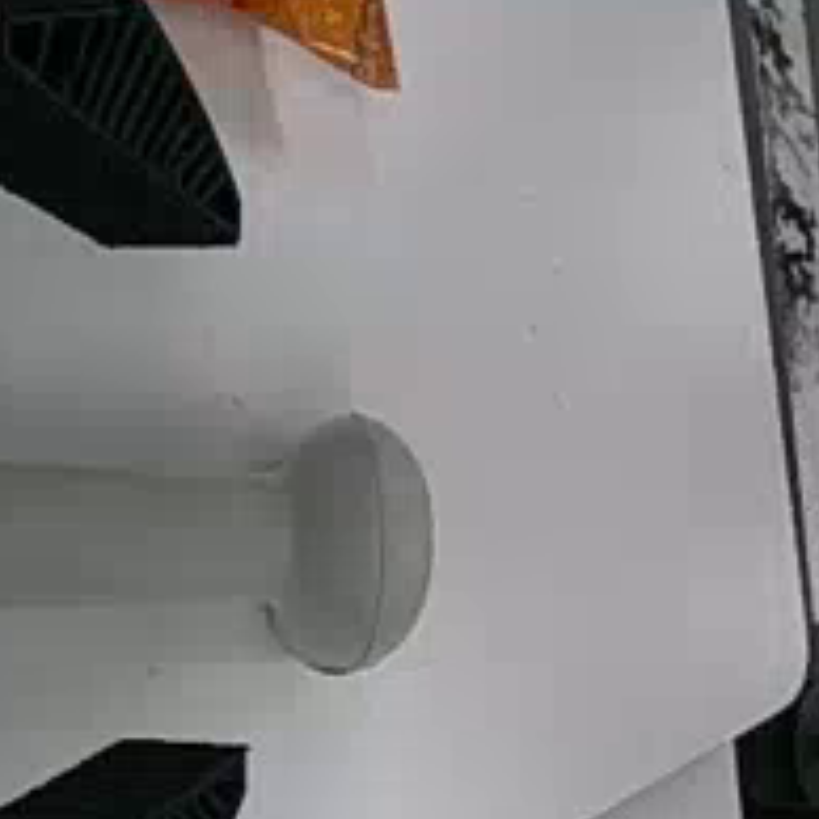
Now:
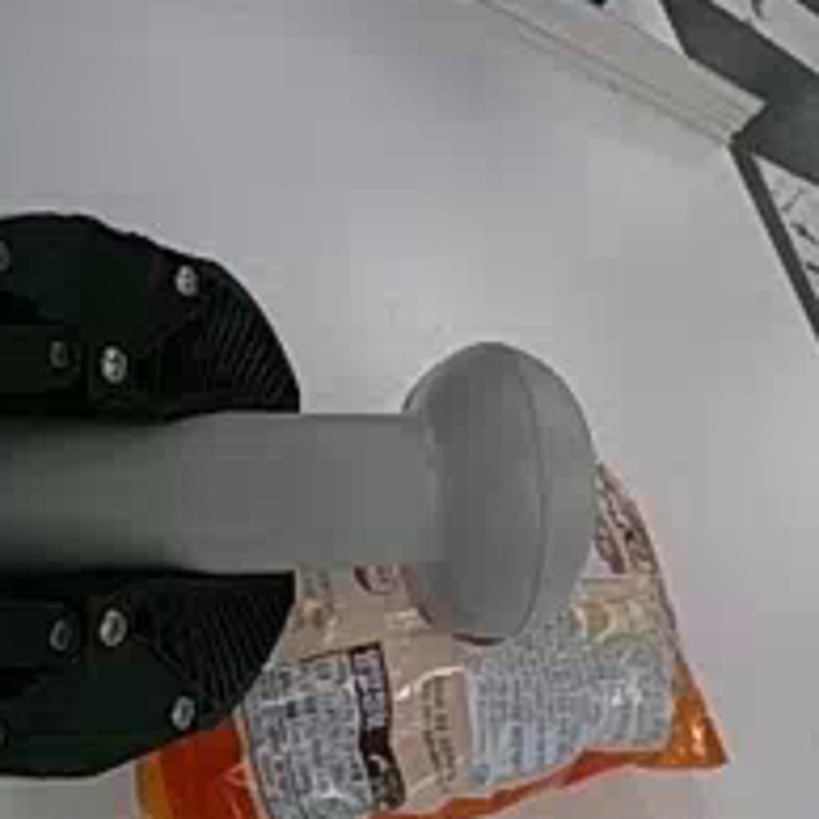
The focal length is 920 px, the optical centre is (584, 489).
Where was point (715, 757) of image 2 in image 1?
[376, 72]
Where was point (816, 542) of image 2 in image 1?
[626, 25]
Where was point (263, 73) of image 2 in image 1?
out of view
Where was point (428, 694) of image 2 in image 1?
out of view
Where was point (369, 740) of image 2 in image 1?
out of view
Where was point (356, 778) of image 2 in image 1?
out of view
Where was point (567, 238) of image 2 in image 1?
out of view
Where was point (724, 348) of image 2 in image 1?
out of view
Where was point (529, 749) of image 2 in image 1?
out of view
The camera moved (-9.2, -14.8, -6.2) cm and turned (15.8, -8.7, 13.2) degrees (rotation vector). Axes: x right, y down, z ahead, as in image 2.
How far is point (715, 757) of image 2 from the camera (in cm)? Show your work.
Same point in image 1: (376, 72)
Lens distortion: small
Corrected for the turn = (376, 72) rotated by (-15.8, 8.7, -13.2) degrees = (475, 391)
Parallax in y = 391 - 757 = -366 px
Pixels from centre = 391 - 489 = -98 px
Depth = (focal length · move down - pixels from centre · move ahead) / parallax = (920 · (-14.8) - (-98) · (-6.2)) / (-366) = (-13616 - 607.6) / (-366) = -14223.6 / (-366) = 38.9 cm
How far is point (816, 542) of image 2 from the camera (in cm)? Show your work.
Same point in image 1: (626, 25)
Lens distortion: small
Corrected for the turn = (626, 25) rotated by (-15.8, 8.7, -13.2) degrees = (686, 293)
Parallax in y = 293 - 542 = -249 px
Pixels from centre = 293 - 489 = -196 px
Depth = (focal length · move down - pixels from centre · move ahead) / parallax = (920 · (-14.8) - (-196) · (-6.2)) / (-249) = (-13616 - 1215.2) / (-249) = -14831.2 / (-249) = 59.6 cm
